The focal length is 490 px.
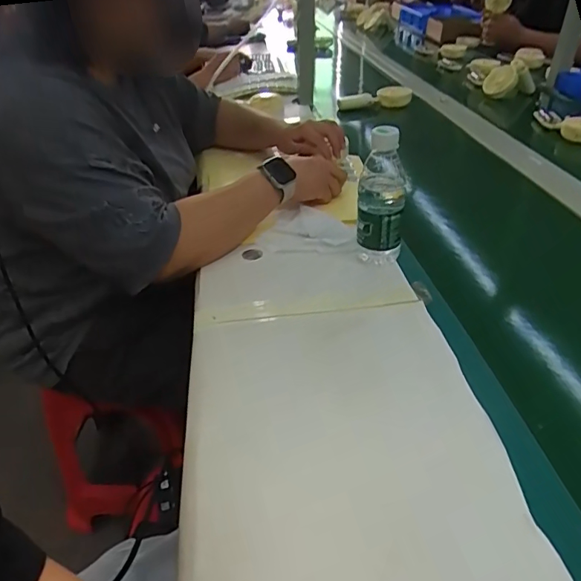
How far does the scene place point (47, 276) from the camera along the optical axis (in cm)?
71.8

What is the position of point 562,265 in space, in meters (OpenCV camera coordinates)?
(0.624, -0.057, 1.125)

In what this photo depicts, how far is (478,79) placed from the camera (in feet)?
4.772

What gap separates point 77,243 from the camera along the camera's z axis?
0.658m

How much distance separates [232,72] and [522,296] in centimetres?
94.5

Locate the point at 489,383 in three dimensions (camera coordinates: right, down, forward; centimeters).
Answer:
(21.1, 9.9, 52.1)

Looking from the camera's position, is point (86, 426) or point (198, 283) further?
point (86, 426)

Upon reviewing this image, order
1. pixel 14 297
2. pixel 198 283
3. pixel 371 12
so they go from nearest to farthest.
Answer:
pixel 198 283, pixel 14 297, pixel 371 12

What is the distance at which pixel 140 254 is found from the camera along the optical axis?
64.1 centimetres

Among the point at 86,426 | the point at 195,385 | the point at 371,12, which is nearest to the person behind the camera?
the point at 195,385

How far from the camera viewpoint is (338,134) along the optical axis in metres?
0.836

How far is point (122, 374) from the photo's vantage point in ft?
2.499

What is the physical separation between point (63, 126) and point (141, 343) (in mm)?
323

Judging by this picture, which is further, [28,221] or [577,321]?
[577,321]

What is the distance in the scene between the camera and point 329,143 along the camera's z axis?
2.894 feet

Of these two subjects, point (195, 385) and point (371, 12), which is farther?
point (371, 12)

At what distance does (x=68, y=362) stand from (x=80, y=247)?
20.2 centimetres

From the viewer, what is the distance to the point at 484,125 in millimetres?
1316

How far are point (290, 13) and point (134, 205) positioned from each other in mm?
2266

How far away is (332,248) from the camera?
0.694 metres

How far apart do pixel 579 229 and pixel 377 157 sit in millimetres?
729

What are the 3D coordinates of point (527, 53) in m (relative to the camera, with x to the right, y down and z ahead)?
(0.751, -0.748, 1.548)

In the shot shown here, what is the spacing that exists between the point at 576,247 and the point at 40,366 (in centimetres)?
111.3
